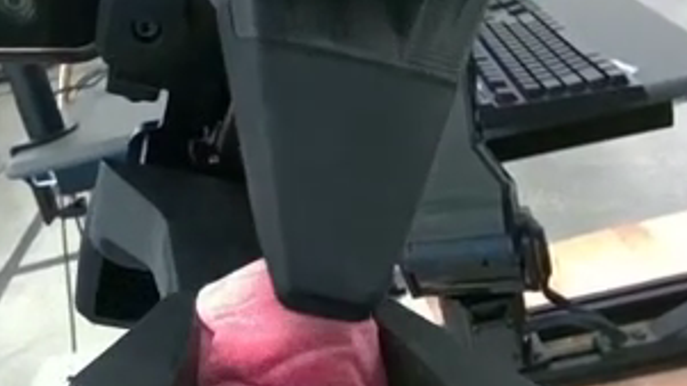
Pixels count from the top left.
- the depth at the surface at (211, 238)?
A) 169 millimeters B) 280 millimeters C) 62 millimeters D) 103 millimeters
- A
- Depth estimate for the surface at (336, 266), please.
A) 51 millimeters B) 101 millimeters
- B
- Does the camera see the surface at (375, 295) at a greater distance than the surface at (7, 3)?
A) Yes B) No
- B
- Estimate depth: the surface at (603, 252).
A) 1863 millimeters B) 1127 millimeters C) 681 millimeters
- C
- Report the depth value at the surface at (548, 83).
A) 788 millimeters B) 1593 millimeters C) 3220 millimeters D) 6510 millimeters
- A
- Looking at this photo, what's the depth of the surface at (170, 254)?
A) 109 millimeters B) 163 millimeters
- B
